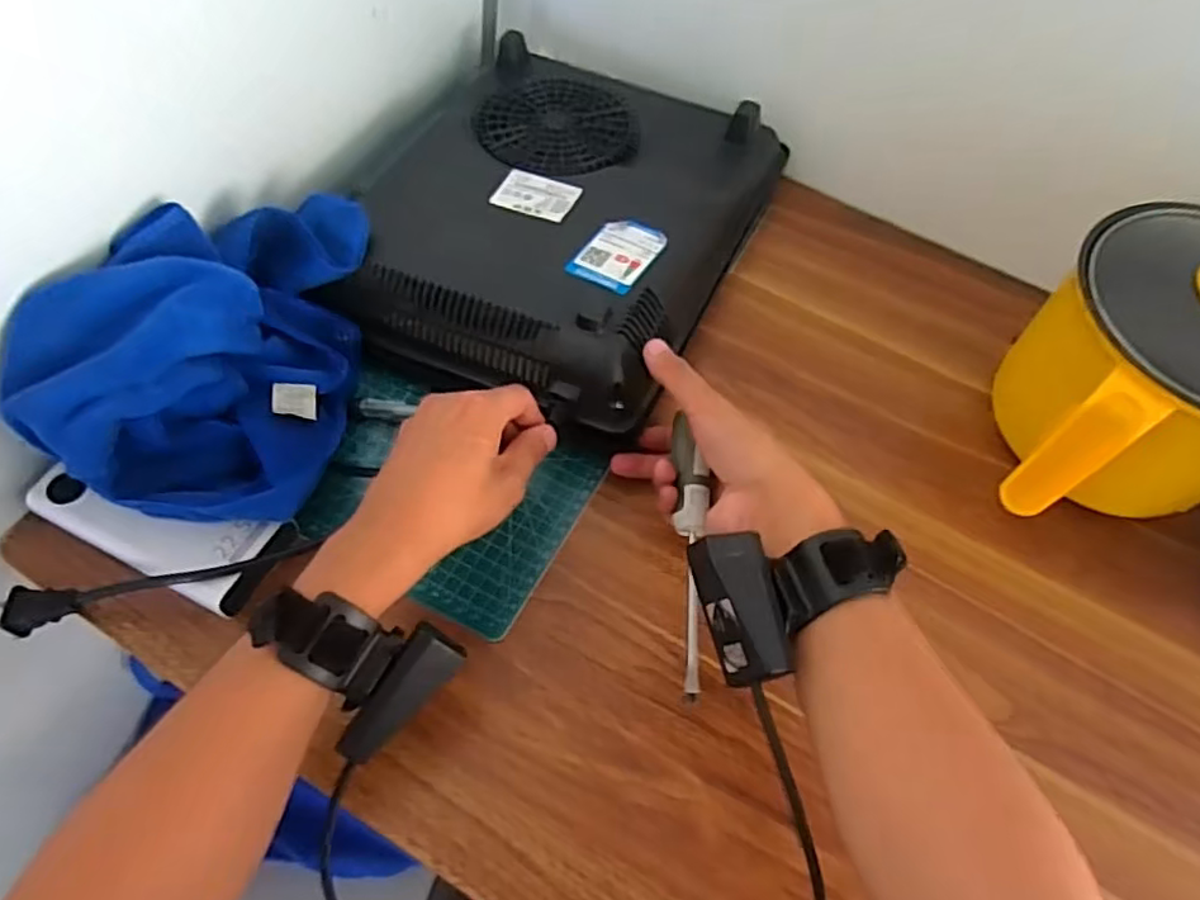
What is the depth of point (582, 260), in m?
0.515
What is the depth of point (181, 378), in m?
0.397
